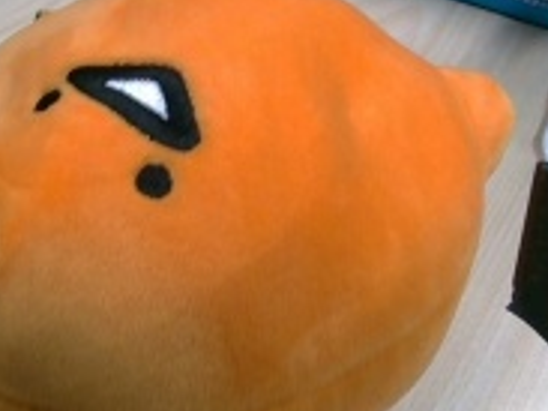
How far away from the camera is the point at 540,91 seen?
30.4 centimetres

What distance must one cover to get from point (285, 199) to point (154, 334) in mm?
31

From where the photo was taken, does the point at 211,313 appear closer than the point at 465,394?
Yes

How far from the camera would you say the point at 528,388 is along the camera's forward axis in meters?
0.21

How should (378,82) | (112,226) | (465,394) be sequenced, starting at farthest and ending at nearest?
(465,394), (378,82), (112,226)

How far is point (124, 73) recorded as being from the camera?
4.48 inches

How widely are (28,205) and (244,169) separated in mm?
36

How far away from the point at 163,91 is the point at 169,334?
0.04m

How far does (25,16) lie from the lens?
10.92 inches

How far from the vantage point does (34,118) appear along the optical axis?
4.16 inches

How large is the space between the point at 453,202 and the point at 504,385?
0.10 m

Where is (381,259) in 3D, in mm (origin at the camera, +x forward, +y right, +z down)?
(119, 18, 9)

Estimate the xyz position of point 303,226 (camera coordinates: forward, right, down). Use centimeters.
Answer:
(11.1, 0.5, 0.3)

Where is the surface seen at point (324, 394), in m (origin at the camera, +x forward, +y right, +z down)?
(0.118, 0.008, 0.032)

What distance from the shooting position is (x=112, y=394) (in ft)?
0.34

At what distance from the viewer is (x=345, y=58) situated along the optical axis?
132mm

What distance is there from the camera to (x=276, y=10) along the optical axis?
131mm

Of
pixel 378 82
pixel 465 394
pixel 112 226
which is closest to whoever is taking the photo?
pixel 112 226

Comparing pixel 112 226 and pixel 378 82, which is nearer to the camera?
pixel 112 226

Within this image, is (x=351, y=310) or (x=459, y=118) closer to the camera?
(x=351, y=310)

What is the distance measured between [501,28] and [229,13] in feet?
0.80

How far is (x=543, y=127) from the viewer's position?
0.29 m

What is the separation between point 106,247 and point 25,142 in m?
0.02
